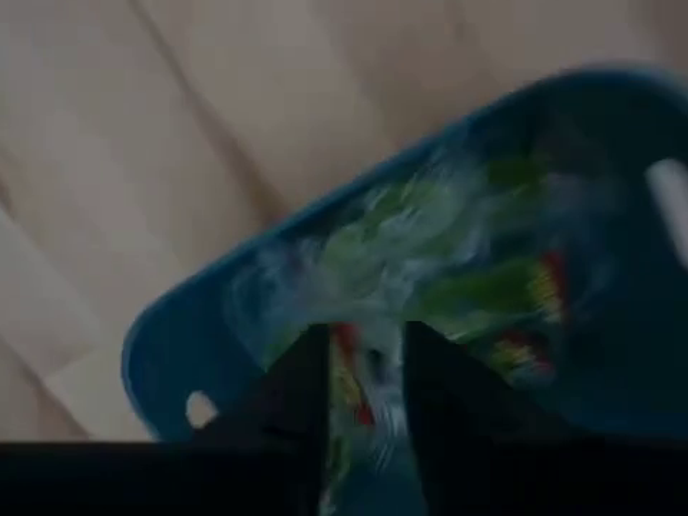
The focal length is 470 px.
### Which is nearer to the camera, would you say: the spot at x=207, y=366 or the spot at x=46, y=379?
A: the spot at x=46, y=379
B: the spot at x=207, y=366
B

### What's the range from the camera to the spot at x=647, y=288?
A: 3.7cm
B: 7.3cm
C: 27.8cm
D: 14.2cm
D

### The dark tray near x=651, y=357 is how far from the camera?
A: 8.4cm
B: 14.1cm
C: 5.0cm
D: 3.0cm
B

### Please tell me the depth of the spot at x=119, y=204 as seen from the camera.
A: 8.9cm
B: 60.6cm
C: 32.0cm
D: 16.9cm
D

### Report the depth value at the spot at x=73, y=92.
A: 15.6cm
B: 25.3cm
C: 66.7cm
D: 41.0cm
A

